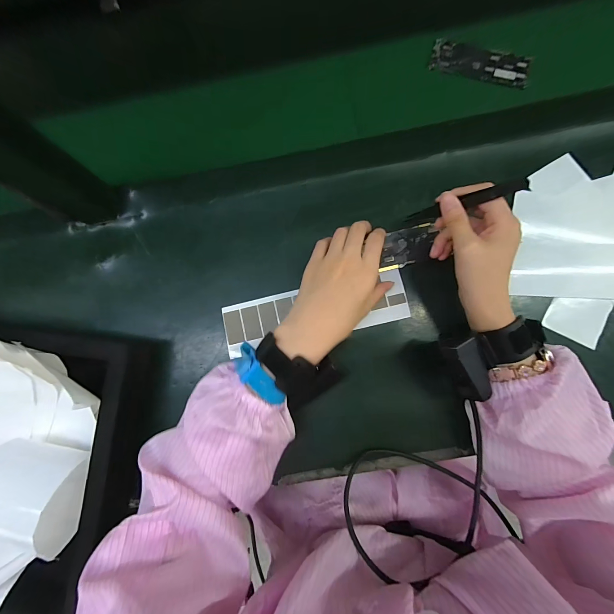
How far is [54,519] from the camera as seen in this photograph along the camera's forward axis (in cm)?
28.6

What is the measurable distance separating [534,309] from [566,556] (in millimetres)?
228

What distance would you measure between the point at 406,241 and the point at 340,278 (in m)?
0.124

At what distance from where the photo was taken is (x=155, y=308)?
0.374 metres

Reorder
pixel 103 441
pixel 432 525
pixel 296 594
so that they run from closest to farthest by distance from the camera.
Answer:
pixel 296 594 → pixel 103 441 → pixel 432 525

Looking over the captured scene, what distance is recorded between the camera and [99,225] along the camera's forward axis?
39.0 cm

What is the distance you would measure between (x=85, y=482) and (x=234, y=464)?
173mm

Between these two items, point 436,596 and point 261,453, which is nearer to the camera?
point 436,596

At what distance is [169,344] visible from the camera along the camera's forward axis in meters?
0.369

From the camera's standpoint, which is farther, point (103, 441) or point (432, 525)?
point (432, 525)

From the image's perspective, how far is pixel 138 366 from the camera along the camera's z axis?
34.4cm

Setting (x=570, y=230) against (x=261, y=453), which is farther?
(x=570, y=230)

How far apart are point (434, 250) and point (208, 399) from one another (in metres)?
0.267

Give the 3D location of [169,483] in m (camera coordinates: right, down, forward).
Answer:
(-0.116, 0.148, 0.252)

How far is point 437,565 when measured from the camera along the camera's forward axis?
277mm

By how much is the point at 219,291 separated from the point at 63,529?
0.936 feet

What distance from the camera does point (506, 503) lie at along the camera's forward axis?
0.327 m

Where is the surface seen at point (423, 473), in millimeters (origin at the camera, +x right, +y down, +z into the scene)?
(152, 218, 393)

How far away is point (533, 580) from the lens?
7.97 inches

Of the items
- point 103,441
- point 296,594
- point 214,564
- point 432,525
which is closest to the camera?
point 296,594

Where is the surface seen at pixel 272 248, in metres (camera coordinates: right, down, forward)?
(-0.043, -0.072, 0.373)

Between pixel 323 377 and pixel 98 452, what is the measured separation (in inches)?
9.78

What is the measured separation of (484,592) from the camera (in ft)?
0.668
